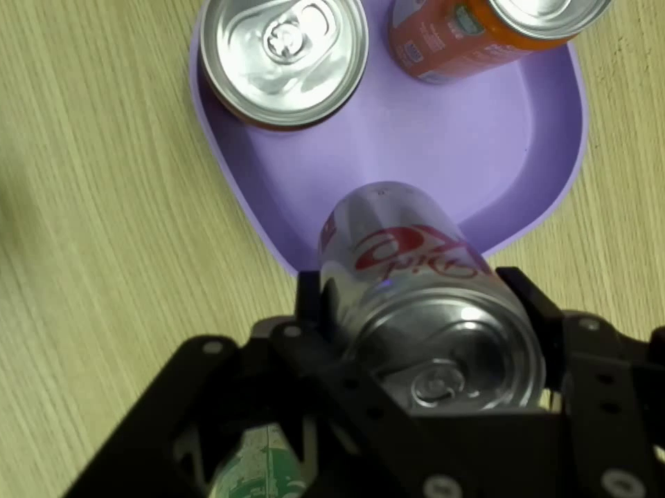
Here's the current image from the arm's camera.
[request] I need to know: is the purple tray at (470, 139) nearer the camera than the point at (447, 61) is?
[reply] No.
